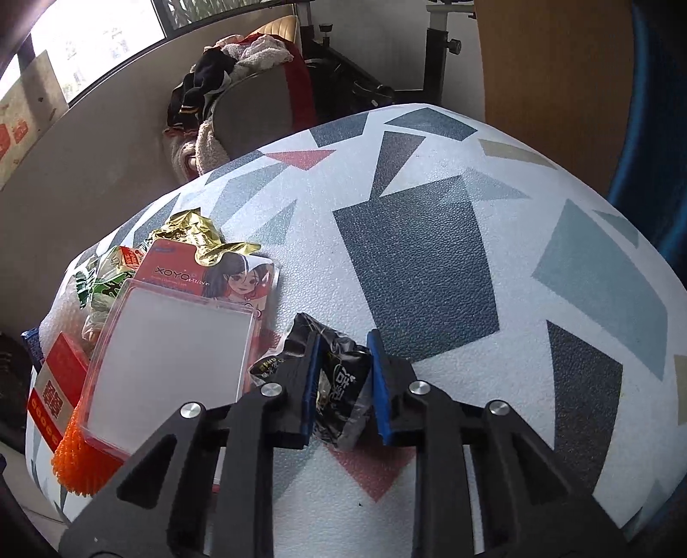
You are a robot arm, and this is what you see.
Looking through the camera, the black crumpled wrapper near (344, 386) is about 4 in away.
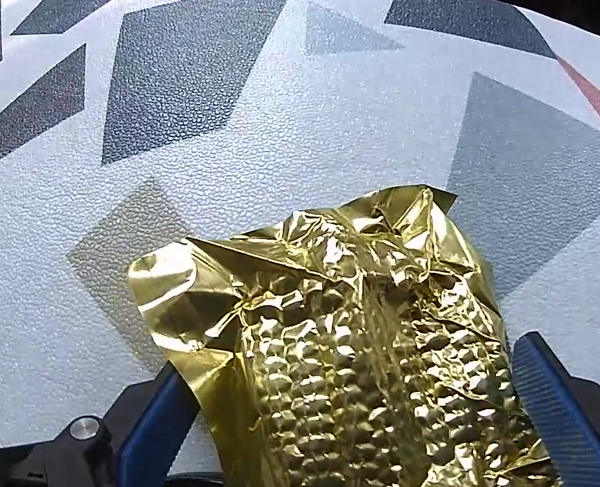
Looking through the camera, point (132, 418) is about 3 in away.
